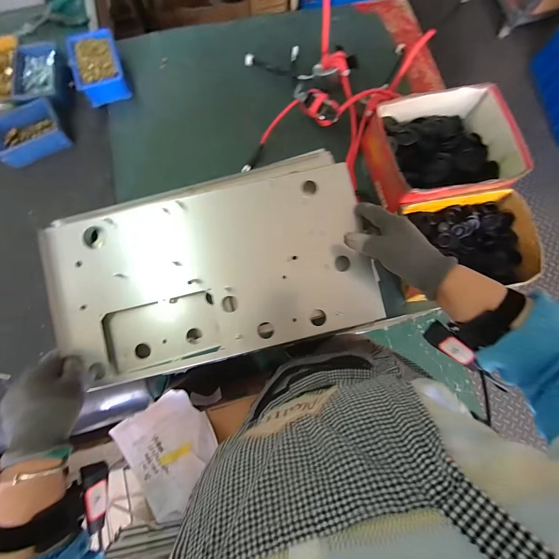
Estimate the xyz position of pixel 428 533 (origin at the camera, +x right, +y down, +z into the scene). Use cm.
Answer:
(8.3, 14.1, 15.7)

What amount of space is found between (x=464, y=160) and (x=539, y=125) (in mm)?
1582

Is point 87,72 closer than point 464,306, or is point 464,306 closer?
point 464,306

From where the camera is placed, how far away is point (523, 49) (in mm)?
1643

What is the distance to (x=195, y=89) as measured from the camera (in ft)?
2.232

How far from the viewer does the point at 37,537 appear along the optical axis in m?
0.291

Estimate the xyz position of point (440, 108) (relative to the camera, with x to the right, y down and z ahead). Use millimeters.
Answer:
(325, -344, 571)

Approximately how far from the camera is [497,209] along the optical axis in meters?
0.581

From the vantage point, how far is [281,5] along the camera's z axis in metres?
1.492

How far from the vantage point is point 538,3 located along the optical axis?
1.474 meters

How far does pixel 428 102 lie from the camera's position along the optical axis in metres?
0.555

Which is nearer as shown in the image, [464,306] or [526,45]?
[464,306]

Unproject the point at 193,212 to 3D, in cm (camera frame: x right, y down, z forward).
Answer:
(-12.8, -9.9, 42.2)

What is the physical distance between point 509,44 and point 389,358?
7.406 ft

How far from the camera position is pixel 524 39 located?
64.15 inches

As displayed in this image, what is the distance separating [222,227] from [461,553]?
39.5 cm

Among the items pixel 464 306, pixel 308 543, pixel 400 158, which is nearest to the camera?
pixel 308 543

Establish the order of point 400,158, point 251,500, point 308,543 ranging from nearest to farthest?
point 308,543 < point 251,500 < point 400,158

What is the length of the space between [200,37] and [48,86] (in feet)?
1.223

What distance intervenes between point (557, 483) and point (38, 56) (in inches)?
42.96

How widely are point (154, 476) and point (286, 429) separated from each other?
0.602 metres

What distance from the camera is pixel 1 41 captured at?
26.57 inches
